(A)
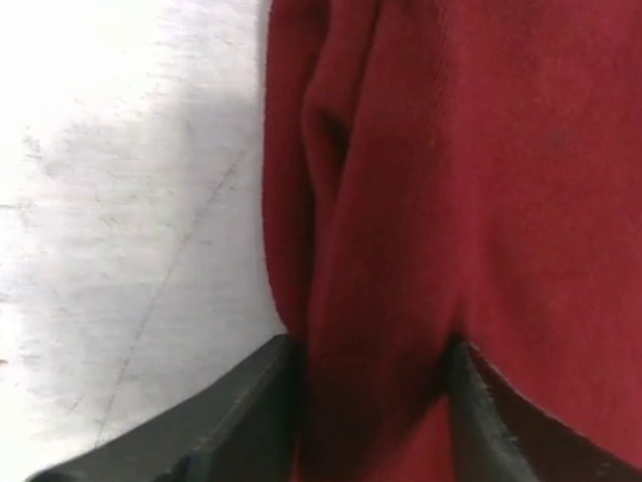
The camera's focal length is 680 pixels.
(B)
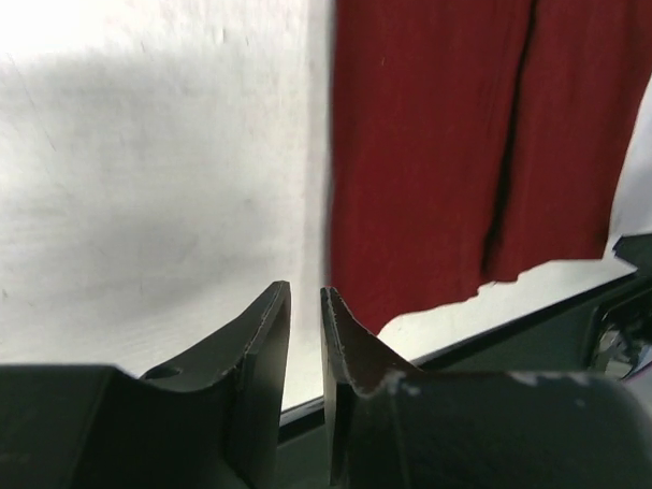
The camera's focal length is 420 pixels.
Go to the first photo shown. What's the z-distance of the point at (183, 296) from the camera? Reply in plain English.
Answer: Seen from the camera, the point at (183, 296) lies at a depth of 138 mm.
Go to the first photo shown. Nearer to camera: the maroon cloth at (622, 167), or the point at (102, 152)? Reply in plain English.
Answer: Between the maroon cloth at (622, 167) and the point at (102, 152), the lens is nearest to the point at (102, 152).
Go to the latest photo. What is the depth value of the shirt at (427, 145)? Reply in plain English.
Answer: From where the picture was taken, the shirt at (427, 145) is about 207 mm away.
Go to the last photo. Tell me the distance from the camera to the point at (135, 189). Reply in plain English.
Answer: The point at (135, 189) sits 150 mm from the camera.
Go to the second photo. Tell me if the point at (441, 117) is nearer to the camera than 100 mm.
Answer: No
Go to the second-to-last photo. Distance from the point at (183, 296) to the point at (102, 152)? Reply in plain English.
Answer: In the real scene, the point at (102, 152) and the point at (183, 296) are separated by 32 mm, point to point.
